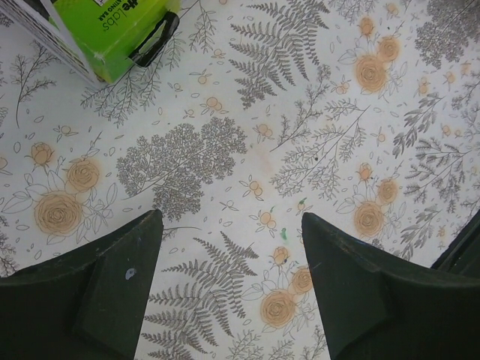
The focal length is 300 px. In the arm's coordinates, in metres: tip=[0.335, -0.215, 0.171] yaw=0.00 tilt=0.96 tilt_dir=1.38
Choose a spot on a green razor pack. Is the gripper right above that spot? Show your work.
Green razor pack: at (118, 34)
Where the gripper would land: (194, 209)
Gap right in the picture ~ -0.067 m
Gap up in the picture ~ 0.131 m
Picture right, in the arm's axes = (cos(yaw), sin(yaw)) = (cos(0.00), sin(0.00)) = (1.000, 0.000)
Picture up, in the arm's axes = (-sin(yaw), cos(yaw)) = (0.000, 1.000)
Move = gap right * picture right + gap up * picture up = -0.067 * (1.000, 0.000) + 0.131 * (0.000, 1.000) = (-0.067, 0.131) m
Goal = tip + move = (0.335, -0.215) + (-0.067, 0.131) = (0.268, -0.084) m
Length of the move = sqrt((-0.067)**2 + 0.131**2) = 0.147 m
Lined up (within 0.02 m)? 0.147 >= 0.02, so no
